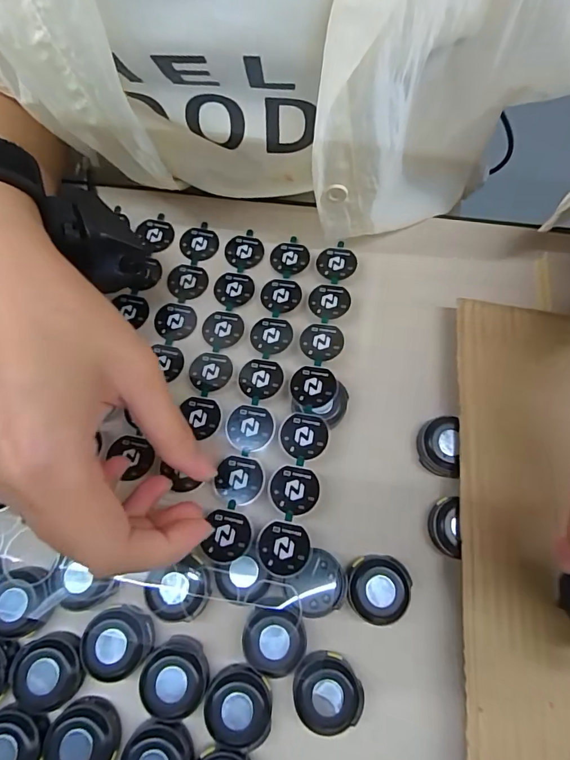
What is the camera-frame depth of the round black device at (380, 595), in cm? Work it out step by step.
Opposite edges: (379, 555), (379, 626)
True size across the view ≈ 3.4 cm
Size in the image = 626 - 555 = 71 px
Focal length ≈ 430 px
Distance from the camera = focal length * true size / size in the image = 430 * 3.4 / 71 = 20.6 cm
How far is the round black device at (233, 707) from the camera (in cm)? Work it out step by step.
Opposite edges: (238, 663), (238, 750)
True size across the view ≈ 3.8 cm
Size in the image = 750 - 663 = 87 px
Distance from the camera = focal length * true size / size in the image = 430 * 3.8 / 87 = 18.8 cm
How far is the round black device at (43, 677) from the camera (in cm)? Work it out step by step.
Opposite edges: (48, 634), (48, 712)
True size across the view ≈ 3.5 cm
Size in the image = 712 - 634 = 78 px
Distance from the camera = focal length * true size / size in the image = 430 * 3.5 / 78 = 19.3 cm
